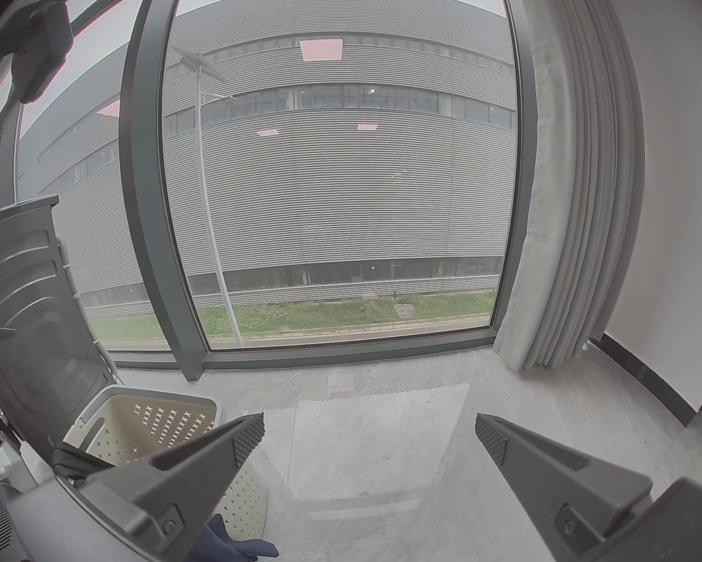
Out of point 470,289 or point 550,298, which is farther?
point 470,289

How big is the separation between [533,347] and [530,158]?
771 mm

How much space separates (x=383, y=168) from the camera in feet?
2.56

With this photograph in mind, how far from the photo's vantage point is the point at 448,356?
94.0cm

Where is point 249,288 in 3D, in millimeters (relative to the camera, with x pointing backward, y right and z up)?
(-892, -412, -27)

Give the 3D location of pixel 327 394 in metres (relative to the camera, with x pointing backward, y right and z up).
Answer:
(-0.784, -0.090, -0.421)

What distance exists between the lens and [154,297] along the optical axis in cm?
69.4

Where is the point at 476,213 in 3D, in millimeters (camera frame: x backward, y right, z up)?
(-861, 517, 289)

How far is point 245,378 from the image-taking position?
0.87 m

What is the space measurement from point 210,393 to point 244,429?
95.6cm

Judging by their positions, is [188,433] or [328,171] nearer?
[188,433]

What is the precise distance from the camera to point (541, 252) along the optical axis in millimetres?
637

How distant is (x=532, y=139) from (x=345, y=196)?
797 mm

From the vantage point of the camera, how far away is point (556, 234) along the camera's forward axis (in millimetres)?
576

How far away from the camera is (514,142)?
759 mm

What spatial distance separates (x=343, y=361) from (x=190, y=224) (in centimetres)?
84.0

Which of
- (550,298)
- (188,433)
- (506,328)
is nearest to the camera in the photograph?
(188,433)

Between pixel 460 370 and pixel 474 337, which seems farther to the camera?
pixel 474 337

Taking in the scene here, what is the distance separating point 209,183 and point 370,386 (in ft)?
3.19

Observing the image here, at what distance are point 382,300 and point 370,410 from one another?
448 mm

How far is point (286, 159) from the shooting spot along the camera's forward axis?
0.74m

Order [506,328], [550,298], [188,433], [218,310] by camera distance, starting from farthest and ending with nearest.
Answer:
[218,310] → [506,328] → [550,298] → [188,433]

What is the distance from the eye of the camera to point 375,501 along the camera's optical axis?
0.41 m
